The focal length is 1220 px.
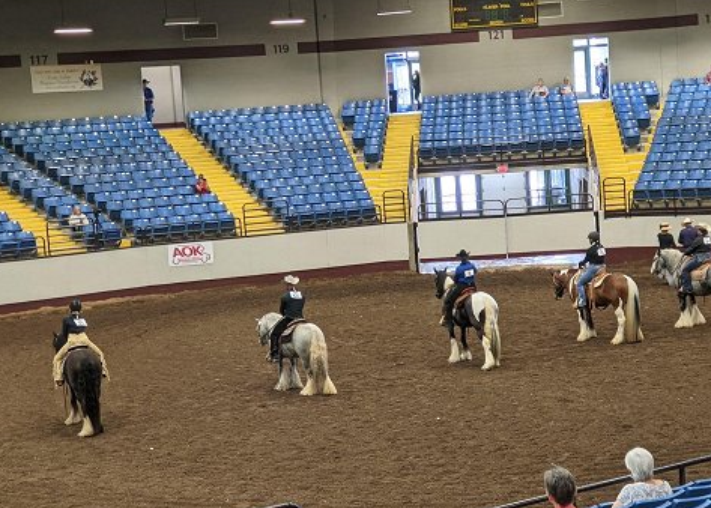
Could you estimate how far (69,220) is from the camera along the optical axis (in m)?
31.6

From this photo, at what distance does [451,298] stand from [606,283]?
2.78m

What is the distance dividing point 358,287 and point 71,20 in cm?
1414

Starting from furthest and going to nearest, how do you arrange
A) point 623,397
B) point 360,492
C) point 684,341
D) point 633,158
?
point 633,158 > point 684,341 > point 623,397 > point 360,492

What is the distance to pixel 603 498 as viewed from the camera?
1196 cm

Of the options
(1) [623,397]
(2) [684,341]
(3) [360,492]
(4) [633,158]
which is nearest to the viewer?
(3) [360,492]

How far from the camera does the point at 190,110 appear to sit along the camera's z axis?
39.5 metres

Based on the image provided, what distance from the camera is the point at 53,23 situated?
37471 millimetres

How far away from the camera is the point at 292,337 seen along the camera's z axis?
58.5 ft

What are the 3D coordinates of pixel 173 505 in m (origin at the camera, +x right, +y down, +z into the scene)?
(-1.90, 2.64, 12.76)

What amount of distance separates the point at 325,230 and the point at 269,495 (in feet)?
66.7

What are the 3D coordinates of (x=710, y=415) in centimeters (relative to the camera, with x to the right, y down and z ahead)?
(442, 201, 1499)

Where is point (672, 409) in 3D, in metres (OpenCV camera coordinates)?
(4.07, 2.00, 15.48)

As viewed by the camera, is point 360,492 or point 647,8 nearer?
point 360,492

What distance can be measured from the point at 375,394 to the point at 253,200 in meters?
18.0

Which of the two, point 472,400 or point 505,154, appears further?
point 505,154

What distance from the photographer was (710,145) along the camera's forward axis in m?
34.5

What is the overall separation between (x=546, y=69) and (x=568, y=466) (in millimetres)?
28628

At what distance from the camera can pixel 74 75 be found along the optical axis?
3782cm

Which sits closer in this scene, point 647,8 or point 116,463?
point 116,463

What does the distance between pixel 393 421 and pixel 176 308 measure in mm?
13153

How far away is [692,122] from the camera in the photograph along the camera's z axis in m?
36.2

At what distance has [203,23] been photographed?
3906 centimetres
